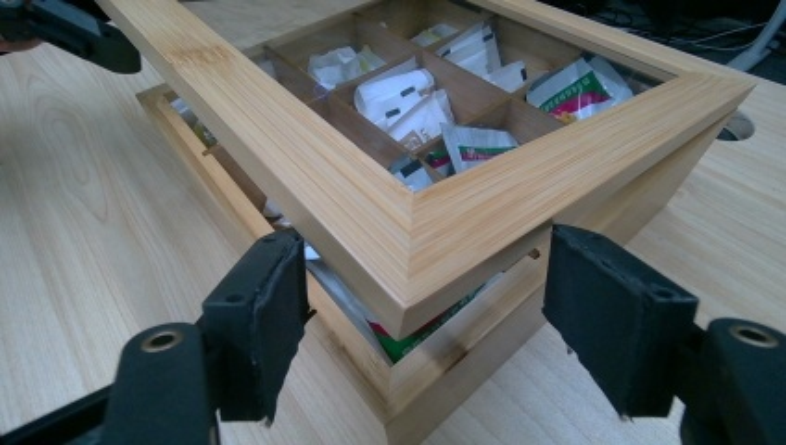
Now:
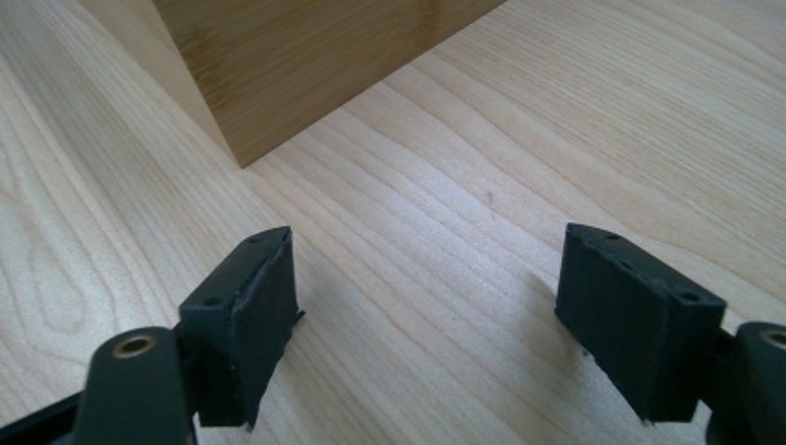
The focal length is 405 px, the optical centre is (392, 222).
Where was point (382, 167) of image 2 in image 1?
out of view
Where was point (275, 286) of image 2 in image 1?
on the gripper
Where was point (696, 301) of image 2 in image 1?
on the gripper
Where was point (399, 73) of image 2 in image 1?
[502, 370]
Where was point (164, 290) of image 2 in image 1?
out of view
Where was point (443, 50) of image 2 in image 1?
[535, 346]
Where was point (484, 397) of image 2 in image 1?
out of view
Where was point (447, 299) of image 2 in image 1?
out of view
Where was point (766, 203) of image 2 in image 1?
out of view
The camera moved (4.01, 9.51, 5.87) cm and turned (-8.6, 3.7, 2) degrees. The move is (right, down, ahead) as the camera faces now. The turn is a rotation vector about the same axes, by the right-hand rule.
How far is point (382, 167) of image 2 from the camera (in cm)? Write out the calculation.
Match in image 1: out of view, so can't triangulate
Depth ≈ 12.6 cm
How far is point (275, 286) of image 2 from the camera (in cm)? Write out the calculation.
Match in image 1: it moves with the camera, so can't triangulate
Depth ≈ 7.6 cm
